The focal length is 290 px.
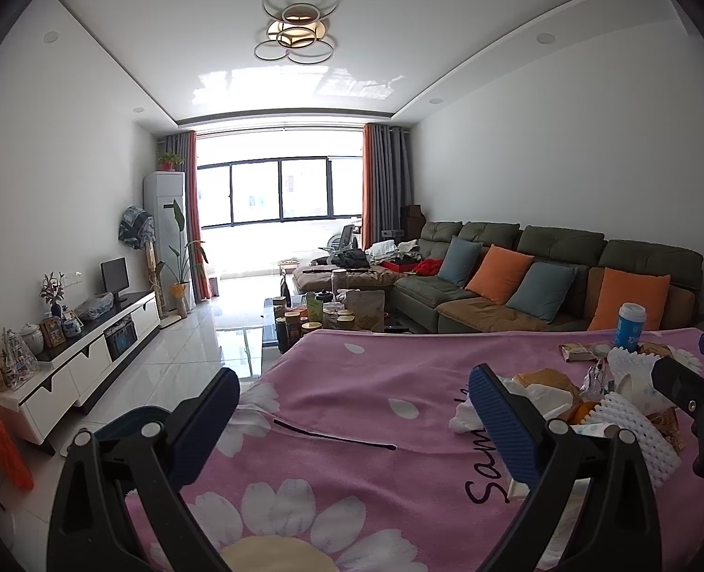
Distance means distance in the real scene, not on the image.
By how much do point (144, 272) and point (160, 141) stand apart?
71.75 inches

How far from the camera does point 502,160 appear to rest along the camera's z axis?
2.084 meters

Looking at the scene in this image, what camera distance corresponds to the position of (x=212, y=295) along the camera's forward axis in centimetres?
364.7

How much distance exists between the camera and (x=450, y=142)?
280.1cm

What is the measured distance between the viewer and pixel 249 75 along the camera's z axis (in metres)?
1.983

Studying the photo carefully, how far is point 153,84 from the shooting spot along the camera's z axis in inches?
63.17

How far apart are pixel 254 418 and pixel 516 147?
2.542 metres

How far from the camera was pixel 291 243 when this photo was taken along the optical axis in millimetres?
4891

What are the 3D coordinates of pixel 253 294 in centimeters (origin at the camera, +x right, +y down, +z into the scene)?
(-134.4, 11.2, 373.9)

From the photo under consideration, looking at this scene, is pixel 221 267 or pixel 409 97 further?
pixel 221 267

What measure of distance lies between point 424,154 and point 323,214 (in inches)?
87.57

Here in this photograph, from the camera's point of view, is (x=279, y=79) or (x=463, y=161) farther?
(x=463, y=161)

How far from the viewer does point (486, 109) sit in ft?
6.967

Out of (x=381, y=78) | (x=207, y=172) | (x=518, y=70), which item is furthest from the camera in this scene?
(x=207, y=172)

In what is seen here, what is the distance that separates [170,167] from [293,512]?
3701mm

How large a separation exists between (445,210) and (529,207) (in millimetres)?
1277

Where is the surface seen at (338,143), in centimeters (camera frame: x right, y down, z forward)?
(-22.1, -234.5, 429.5)

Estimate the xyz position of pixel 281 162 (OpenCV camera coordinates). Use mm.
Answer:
(-1236, -2167, 4587)

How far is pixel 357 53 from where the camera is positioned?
1798 millimetres

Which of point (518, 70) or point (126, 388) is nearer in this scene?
point (126, 388)

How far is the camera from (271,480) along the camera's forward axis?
18.0 cm

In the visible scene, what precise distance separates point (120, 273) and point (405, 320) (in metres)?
2.661

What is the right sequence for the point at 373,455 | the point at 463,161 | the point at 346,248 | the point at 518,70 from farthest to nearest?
the point at 346,248 > the point at 463,161 > the point at 518,70 > the point at 373,455
